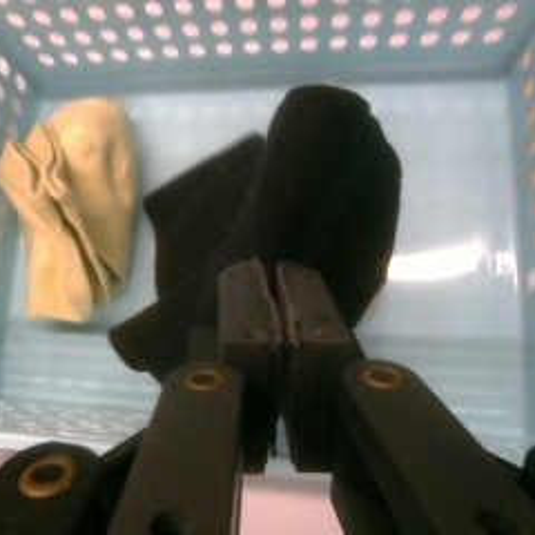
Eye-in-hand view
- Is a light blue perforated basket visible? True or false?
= True
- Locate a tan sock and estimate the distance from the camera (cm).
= (74,210), 21.4 cm
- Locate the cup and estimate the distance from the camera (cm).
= Not in the image
